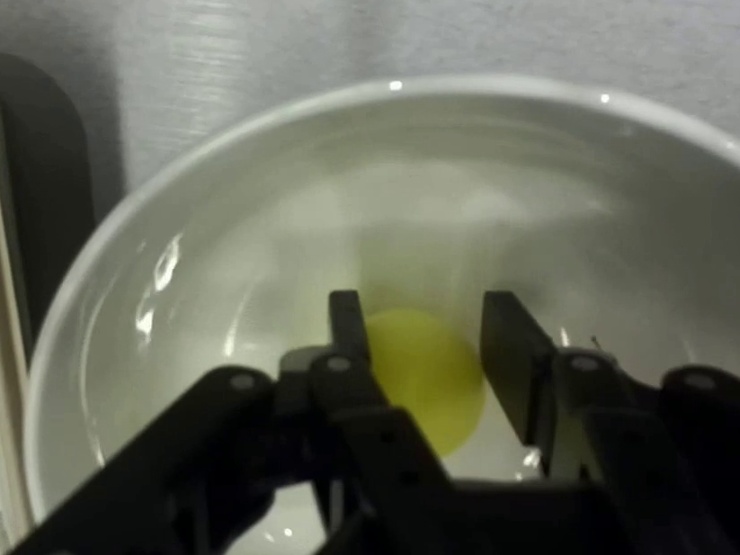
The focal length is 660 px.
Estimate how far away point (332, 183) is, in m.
0.167
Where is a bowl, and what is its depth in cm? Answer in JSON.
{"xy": [423, 192], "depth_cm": 16.9}
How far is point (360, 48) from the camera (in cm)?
17.9
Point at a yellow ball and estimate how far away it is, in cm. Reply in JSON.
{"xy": [427, 371], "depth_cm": 17.1}
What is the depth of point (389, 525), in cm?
7.8
